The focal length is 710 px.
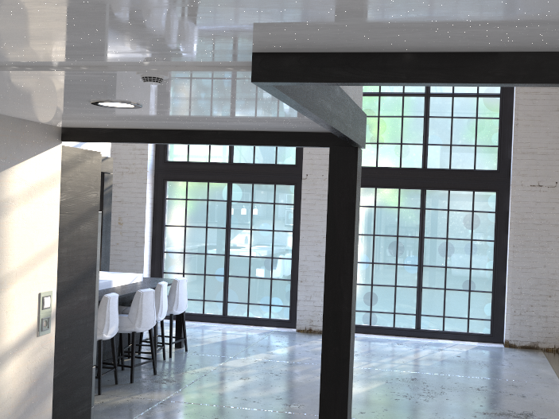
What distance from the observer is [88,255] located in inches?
193

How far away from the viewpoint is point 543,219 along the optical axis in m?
9.63

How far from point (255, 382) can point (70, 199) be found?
351 cm

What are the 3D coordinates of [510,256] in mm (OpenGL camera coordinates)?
(3249, -662, -9749)

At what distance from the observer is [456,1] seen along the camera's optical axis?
1.42m

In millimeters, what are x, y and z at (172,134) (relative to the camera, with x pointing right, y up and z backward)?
(-630, 440, -4207)

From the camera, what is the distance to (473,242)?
10184mm

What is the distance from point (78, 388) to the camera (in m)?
4.84

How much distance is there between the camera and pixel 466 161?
402 inches

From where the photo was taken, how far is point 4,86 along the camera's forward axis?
9.37 feet

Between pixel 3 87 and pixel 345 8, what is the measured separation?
1.86 m

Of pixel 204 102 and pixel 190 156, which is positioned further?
pixel 190 156

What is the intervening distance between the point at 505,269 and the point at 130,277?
5.24 metres

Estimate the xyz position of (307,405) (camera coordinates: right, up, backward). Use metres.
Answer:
(0.26, -1.84, -6.59)

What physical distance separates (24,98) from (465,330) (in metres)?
8.33

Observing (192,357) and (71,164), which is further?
(192,357)

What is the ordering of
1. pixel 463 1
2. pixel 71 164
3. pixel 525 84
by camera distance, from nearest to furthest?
pixel 463 1 < pixel 525 84 < pixel 71 164

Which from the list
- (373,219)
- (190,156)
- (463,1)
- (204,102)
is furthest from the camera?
(190,156)

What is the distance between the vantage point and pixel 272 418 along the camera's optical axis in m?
6.17

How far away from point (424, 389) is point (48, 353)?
4.24m

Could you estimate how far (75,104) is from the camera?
3.30 metres

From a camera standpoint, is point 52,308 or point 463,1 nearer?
point 463,1

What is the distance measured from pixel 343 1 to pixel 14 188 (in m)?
2.98
